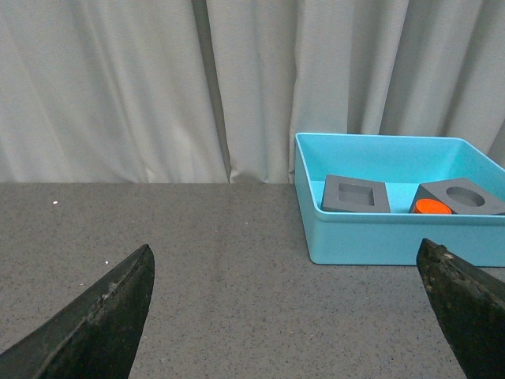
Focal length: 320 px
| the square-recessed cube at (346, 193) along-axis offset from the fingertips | 33.1 centimetres. |
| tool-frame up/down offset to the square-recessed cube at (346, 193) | Down 16.9 centimetres. |
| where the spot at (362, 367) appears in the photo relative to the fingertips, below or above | Below. |
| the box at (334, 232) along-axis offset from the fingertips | 24.9 centimetres. |
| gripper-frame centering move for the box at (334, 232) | Right 9.6 centimetres, then down 17.9 centimetres. |
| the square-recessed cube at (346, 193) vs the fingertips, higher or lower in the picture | Higher. |
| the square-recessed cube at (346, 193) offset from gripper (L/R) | Right 13.1 centimetres. |
